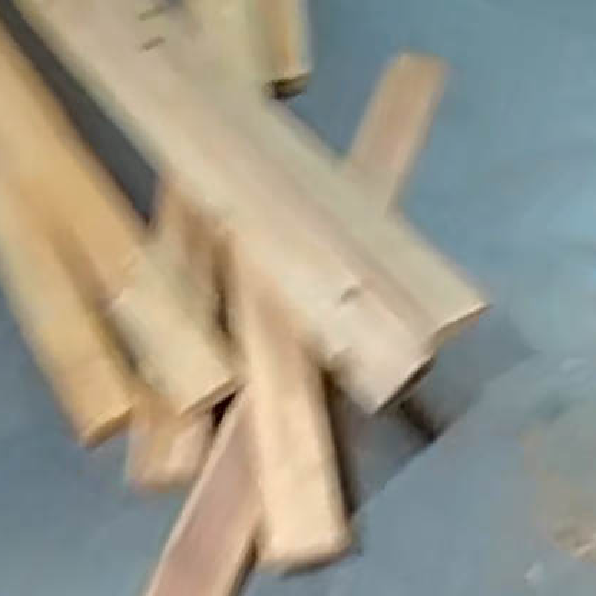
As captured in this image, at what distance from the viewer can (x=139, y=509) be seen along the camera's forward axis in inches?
24.44

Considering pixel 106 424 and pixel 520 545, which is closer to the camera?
pixel 520 545

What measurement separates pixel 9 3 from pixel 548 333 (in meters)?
0.490

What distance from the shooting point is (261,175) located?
0.665m

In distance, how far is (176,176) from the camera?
706 mm

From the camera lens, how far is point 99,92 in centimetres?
76.5

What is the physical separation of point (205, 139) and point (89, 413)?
0.184 meters

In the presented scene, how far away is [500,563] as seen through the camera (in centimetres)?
58.6

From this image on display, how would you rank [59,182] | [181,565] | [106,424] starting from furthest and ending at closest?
[59,182]
[106,424]
[181,565]

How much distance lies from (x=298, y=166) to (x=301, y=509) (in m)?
0.198

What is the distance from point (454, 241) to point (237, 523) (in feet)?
0.686

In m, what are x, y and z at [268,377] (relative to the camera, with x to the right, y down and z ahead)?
(-0.016, 0.043, 0.620)

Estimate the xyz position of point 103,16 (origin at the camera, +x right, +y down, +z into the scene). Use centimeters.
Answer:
(-14.2, -20.5, 81.1)

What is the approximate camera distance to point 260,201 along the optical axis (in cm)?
66.2

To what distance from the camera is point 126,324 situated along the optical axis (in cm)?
66.6

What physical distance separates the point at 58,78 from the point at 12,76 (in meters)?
0.031

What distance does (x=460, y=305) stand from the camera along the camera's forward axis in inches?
22.73

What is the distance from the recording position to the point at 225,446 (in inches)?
24.12

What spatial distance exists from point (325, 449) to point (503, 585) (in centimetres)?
11.4

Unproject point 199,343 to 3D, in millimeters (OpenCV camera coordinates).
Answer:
(-56, 25, 644)

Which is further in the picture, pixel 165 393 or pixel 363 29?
pixel 363 29

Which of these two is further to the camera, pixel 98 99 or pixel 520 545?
pixel 98 99

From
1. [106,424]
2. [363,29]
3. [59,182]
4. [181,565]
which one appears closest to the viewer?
[181,565]
